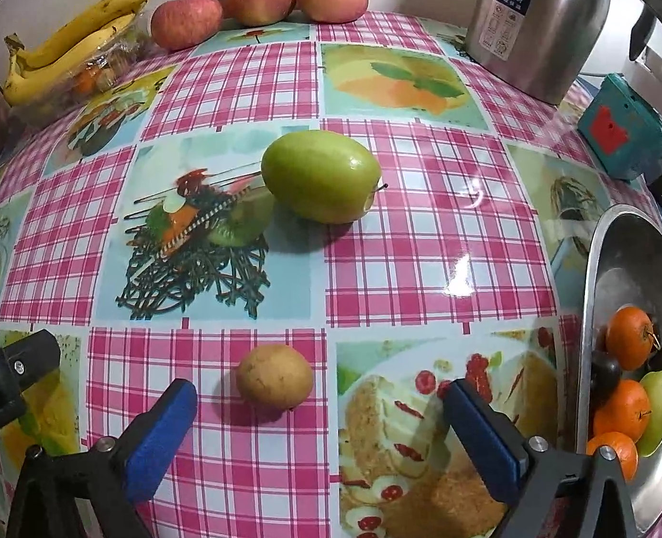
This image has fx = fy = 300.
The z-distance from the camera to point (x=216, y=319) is 114 mm.
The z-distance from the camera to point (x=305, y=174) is 105 mm.
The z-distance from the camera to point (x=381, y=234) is 131 mm.
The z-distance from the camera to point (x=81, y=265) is 123 mm.
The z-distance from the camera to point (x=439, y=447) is 97 mm.
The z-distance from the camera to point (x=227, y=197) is 137 mm.
